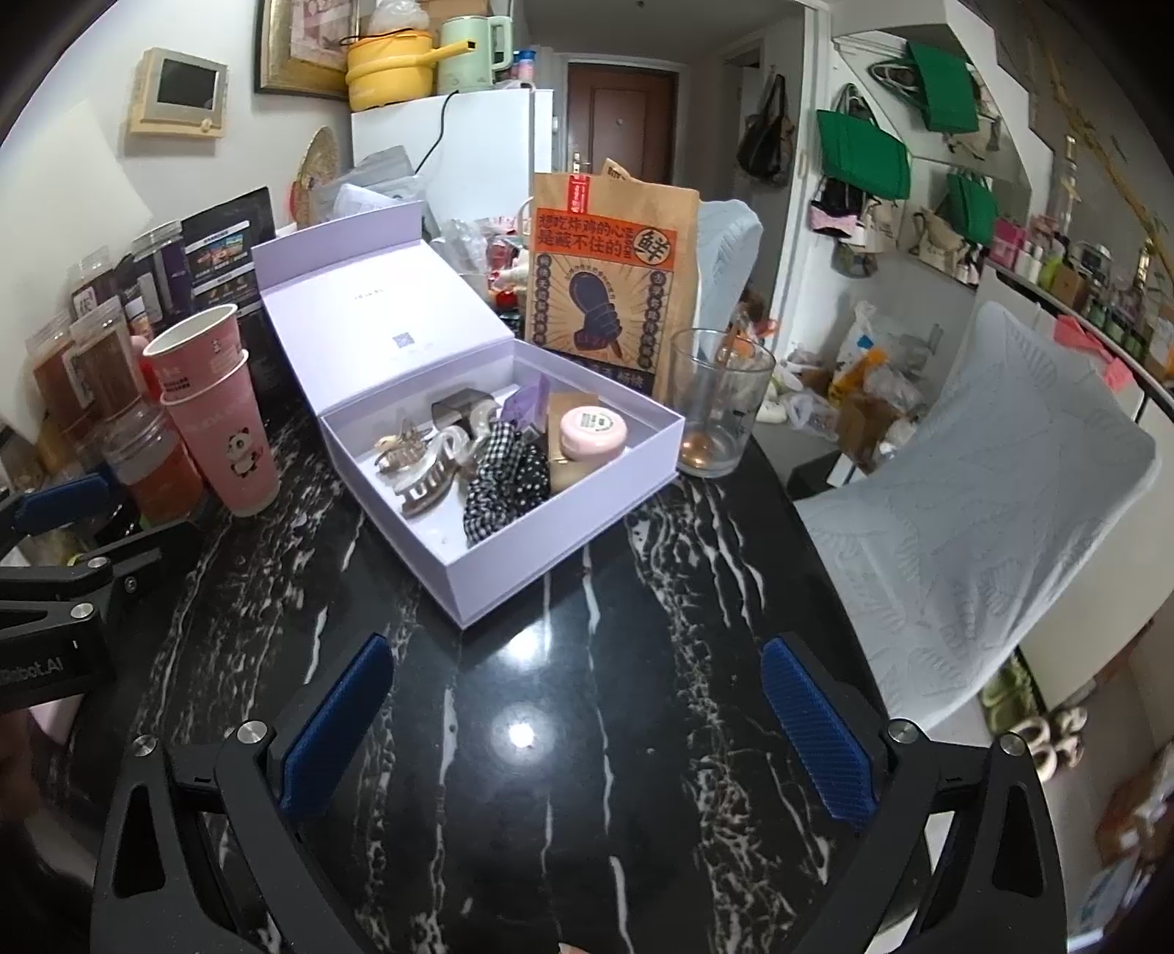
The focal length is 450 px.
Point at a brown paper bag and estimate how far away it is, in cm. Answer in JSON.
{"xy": [613, 246], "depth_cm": 35.9}
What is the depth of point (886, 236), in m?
1.465
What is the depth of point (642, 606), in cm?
28.8
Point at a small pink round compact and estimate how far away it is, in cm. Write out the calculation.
Location: (593, 435)
Edges: (560, 434), (626, 434)
Size in pixels = 626 - 560 = 66 px
Real size ≈ 4.8 cm
Depth = focal length · real size / size in pixels = 450 · 4.8 / 66 = 32.7 cm
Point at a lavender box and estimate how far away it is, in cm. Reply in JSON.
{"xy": [381, 329], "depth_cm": 40.5}
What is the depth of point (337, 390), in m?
0.361
